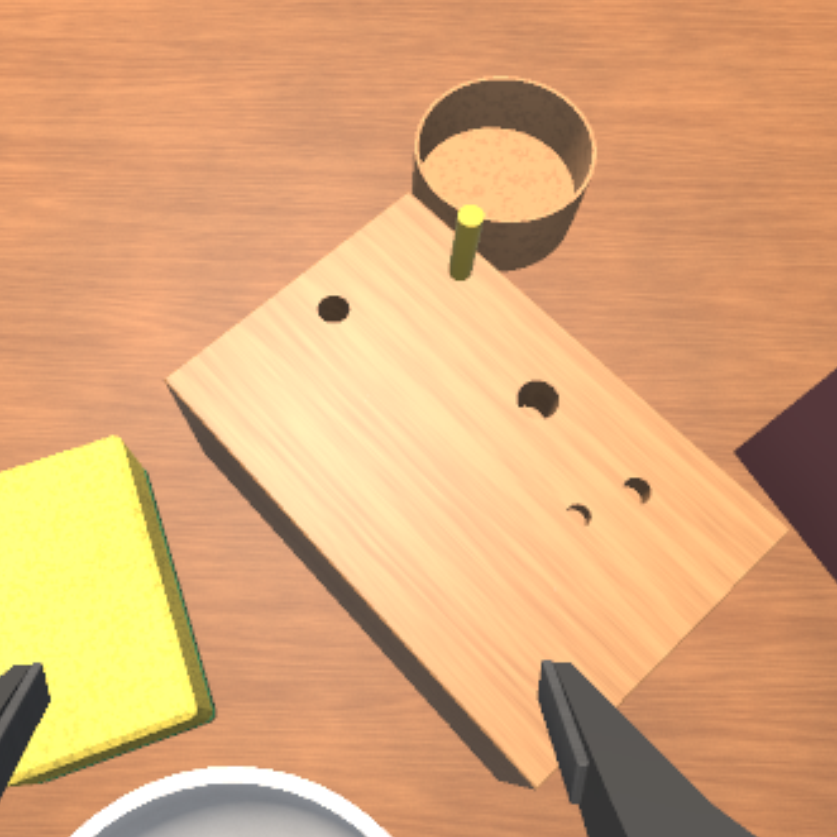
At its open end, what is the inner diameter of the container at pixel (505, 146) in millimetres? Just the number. 62
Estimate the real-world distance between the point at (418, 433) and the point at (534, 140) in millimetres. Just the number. 165
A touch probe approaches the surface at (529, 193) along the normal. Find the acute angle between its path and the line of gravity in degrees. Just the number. 0
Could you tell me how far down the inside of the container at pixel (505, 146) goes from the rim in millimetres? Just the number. 23
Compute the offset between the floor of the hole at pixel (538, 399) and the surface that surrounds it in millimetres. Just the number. 17
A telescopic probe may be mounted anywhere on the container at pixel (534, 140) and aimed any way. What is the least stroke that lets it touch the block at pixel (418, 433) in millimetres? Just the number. 23
